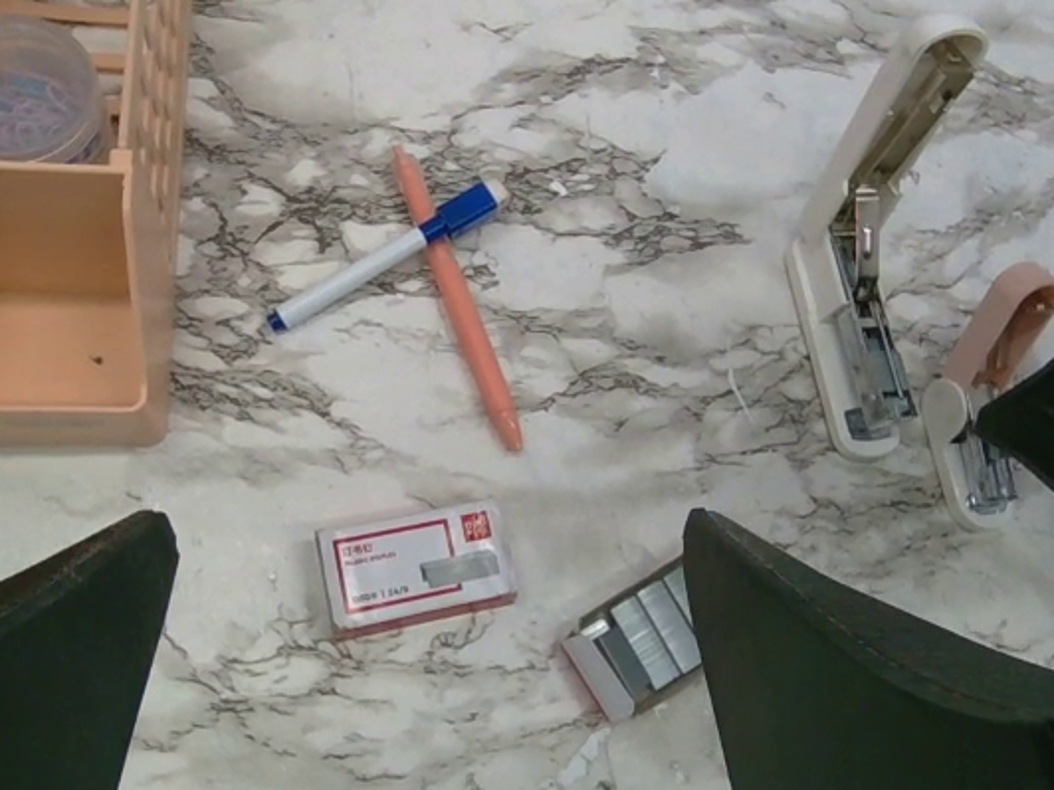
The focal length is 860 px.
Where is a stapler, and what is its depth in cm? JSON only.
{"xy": [934, 56], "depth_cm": 30.3}
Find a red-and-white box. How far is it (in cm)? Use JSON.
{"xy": [415, 569], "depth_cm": 31.0}
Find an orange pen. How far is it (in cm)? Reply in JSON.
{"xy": [450, 282], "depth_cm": 35.3}
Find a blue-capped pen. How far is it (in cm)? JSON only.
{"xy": [474, 204], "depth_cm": 34.9}
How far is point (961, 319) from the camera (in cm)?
40.2
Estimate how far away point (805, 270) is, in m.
0.384
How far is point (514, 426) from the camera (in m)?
0.341
